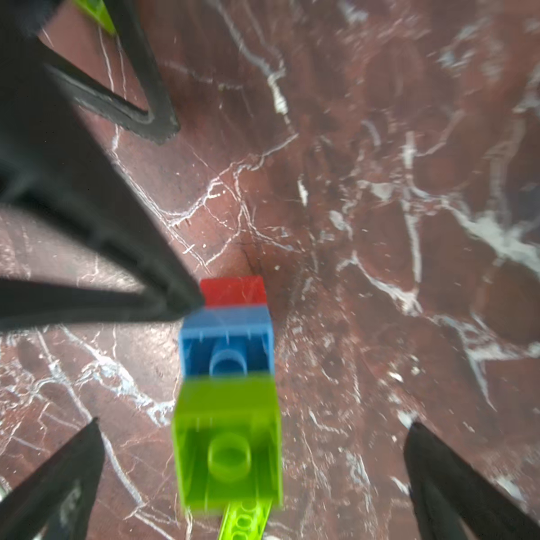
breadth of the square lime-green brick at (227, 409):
3.2 centimeters
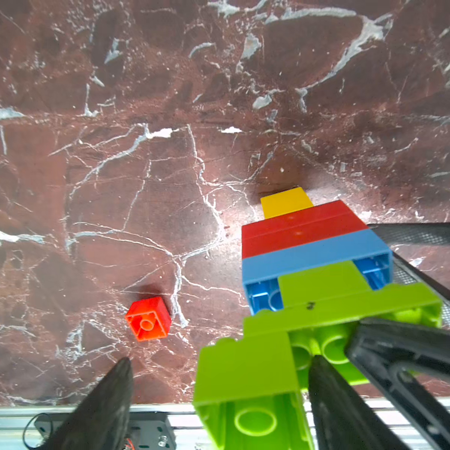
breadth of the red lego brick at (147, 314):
3.9 centimeters
